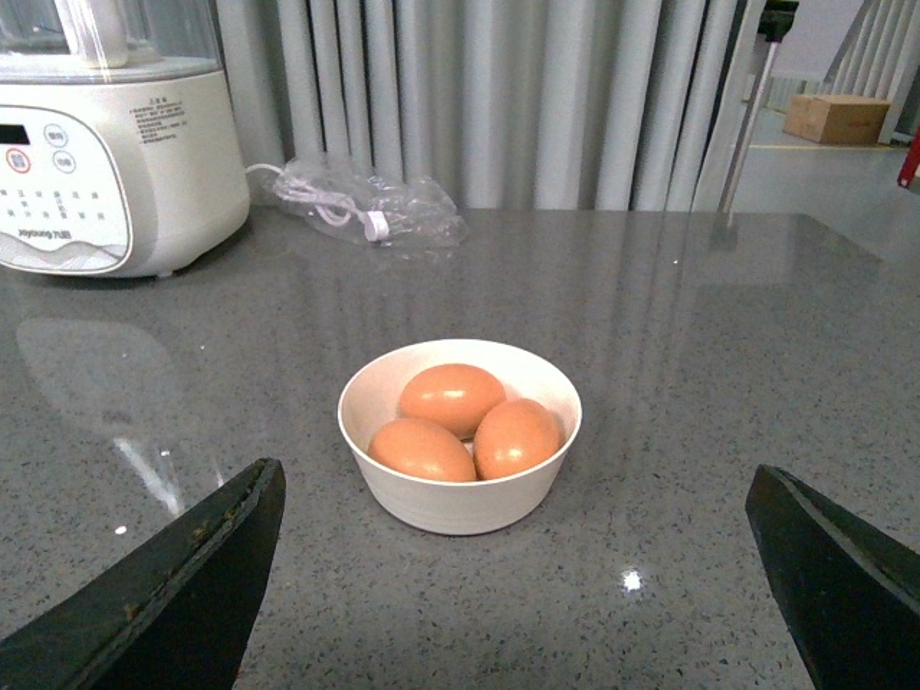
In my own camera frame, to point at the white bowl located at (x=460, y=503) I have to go down.
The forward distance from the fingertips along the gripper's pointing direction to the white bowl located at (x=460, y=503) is 10 cm.
